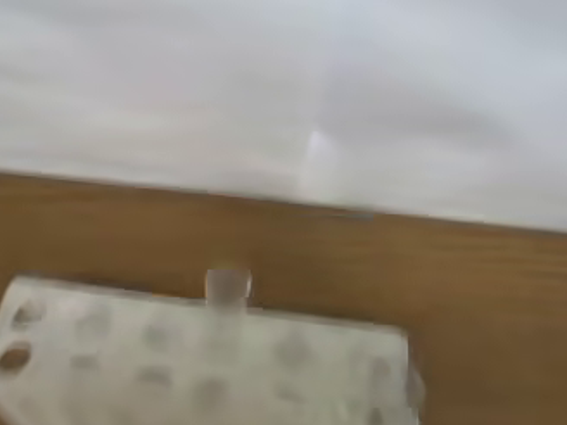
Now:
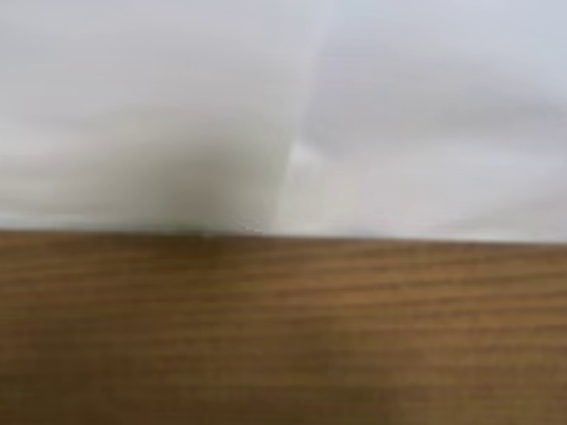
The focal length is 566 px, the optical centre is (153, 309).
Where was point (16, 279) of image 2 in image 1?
[113, 215]
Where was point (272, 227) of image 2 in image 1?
[295, 195]
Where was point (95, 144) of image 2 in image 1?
[178, 124]
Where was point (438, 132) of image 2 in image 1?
[411, 132]
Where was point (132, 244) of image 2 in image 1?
[195, 199]
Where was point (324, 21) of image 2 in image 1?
[330, 56]
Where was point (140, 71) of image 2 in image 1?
[213, 79]
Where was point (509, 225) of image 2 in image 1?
[470, 206]
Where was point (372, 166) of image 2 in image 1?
[367, 154]
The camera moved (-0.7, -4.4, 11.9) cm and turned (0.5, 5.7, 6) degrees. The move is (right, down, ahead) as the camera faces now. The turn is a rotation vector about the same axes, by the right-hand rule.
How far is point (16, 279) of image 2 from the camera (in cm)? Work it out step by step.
In image 1: (113, 215)
Lens distortion: small
Without the rotation = (113, 215) rotated by (-0.5, -5.7, -6) degrees = (46, 227)
Parallax in y = 227 − 279 = -52 px
Pixels from centre = 227 − 309 = -82 px
Depth = (focal length × move down − pixels from centre × move ahead) / parallax = (566 × (-4.4) − (-82) × 11.9) / (-52) = (-2490.4 − (-975.8)) / (-52) = -1514.6 / (-52) = 29.1 cm
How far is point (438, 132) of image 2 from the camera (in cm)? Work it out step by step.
In image 1: (411, 132)
Lens distortion: small
Without the rotation = (411, 132) rotated by (-0.5, -5.7, -6) degrees = (327, 122)
Parallax in x = 327 − 438 = -111 px
Pixels from centre = 327 − 153 = 174 px
Depth = (focal length × move right − pixels from centre × move ahead) / parallax = (566 × (-0.7) − 174 × 11.9) / (-111) = (-396.2 − 2070.6) / (-111) = -2466.8 / (-111) = 22.2 cm
